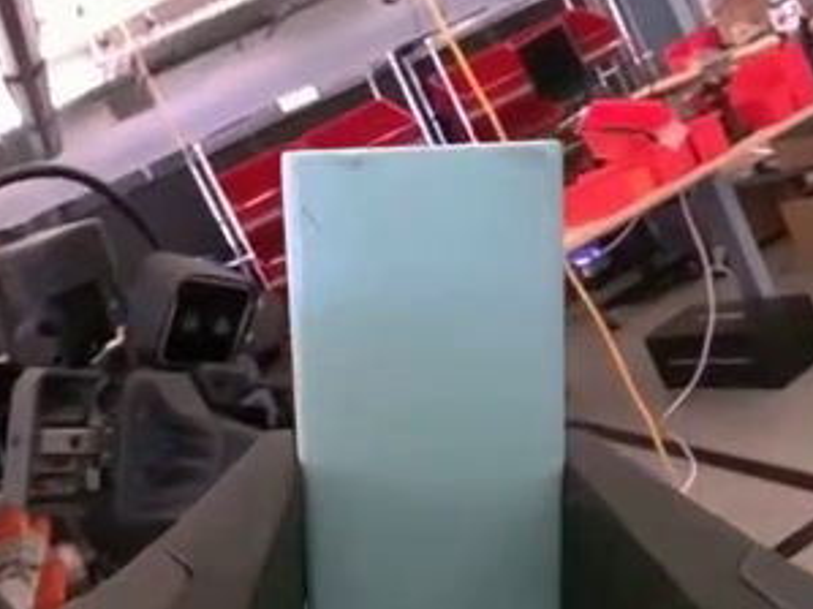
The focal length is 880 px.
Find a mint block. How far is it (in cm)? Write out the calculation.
Pixel: (425, 414)
Opposite edges: (297, 422), (564, 413)
Span in pixels = sqrt((564 - 297)^2 + (422 - 413)^2) = 267 px
Real span ≈ 2.9 cm
Depth = focal length * real span / span in pixels = 880 * 2.9 / 267 = 9.6 cm
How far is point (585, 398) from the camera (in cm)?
330.5
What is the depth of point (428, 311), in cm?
9.4
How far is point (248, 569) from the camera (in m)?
0.070
